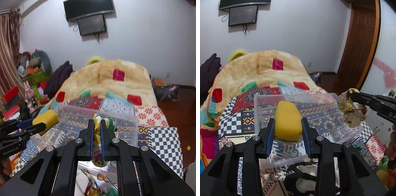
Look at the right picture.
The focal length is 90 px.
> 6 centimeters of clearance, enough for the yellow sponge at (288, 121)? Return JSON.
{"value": true}
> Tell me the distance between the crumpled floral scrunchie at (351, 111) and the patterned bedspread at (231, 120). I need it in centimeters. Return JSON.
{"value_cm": 29.6}
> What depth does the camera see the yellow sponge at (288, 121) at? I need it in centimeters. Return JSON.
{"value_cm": 10.8}
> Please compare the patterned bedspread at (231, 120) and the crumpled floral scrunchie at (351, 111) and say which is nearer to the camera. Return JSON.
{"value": "crumpled floral scrunchie"}
